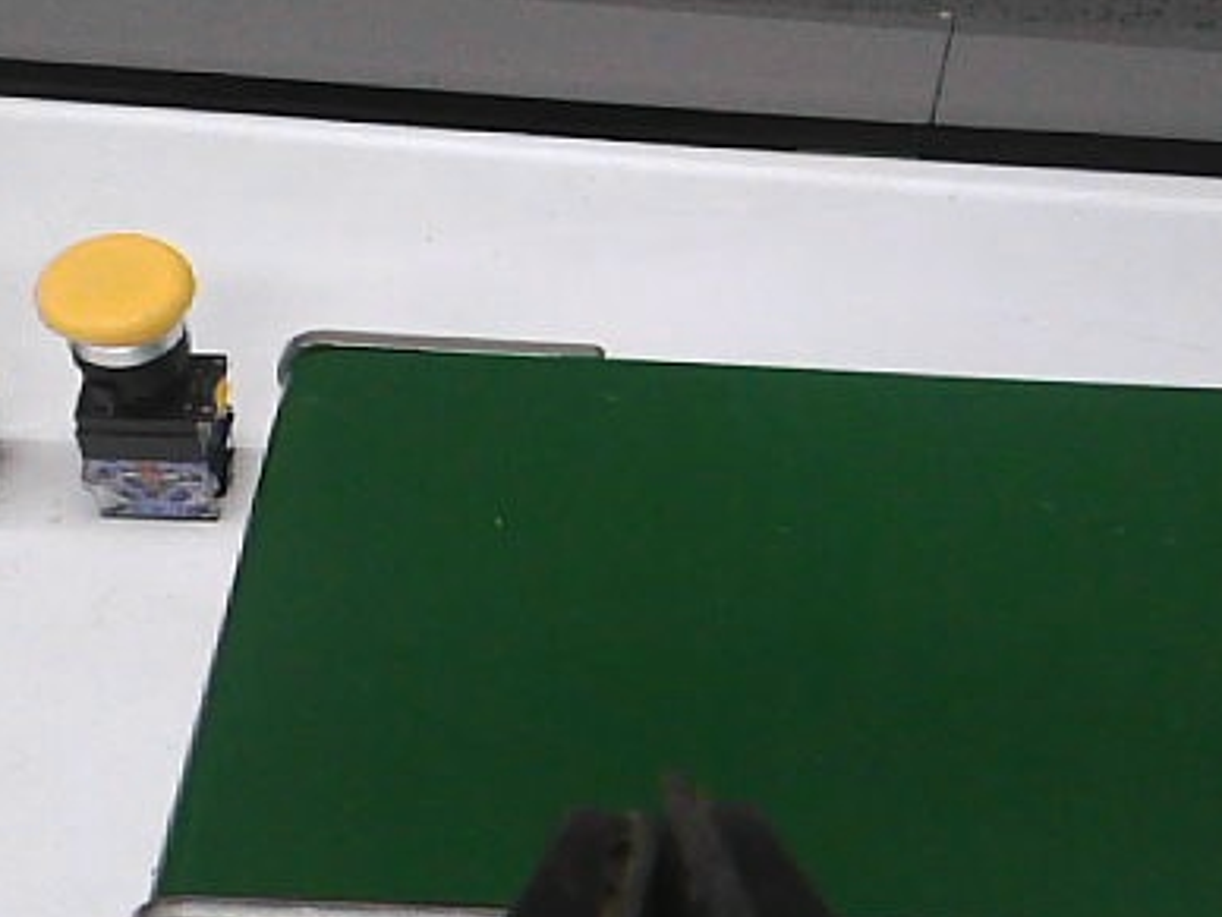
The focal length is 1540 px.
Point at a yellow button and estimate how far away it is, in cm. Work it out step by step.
Location: (118, 291)
Opposite edges: (36, 289), (193, 289)
Size in the image = 193 - 36 = 157 px
True size ~ 3.7 cm
Distance = focal length * true size / size in the image = 1540 * 3.7 / 157 = 36.3 cm
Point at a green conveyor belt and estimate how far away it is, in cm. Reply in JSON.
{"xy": [1056, 657], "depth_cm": 33.3}
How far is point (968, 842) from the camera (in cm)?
30.3
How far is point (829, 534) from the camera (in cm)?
35.2
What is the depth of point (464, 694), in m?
0.32
